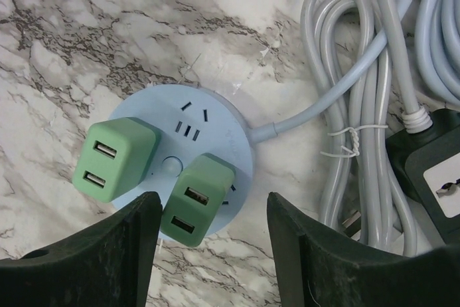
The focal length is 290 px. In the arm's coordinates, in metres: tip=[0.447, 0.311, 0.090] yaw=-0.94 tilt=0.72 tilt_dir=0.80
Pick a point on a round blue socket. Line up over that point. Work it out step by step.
Round blue socket: at (218, 119)
Spot straight below the gripper: (212, 197)
Gap right in the image ≈ -0.002 m
Gap up in the image ≈ 0.039 m
Image right, in the arm's axes = (cos(yaw), sin(yaw)) = (cos(-0.94), sin(-0.94)) = (0.590, -0.808)
Image up, in the arm's axes = (-sin(yaw), cos(yaw)) = (0.808, 0.590)
Move = gap right × image right + gap up × image up = -0.002 × (0.590, -0.808) + 0.039 × (0.808, 0.590) = (0.030, 0.025) m
New position = tip + move = (0.447, 0.311) + (0.030, 0.025) = (0.477, 0.336) m
Distance to move = √(0.030² + 0.025²) = 0.039 m
Already lined up (within 0.02 m)? 0.039 ≥ 0.02, so no
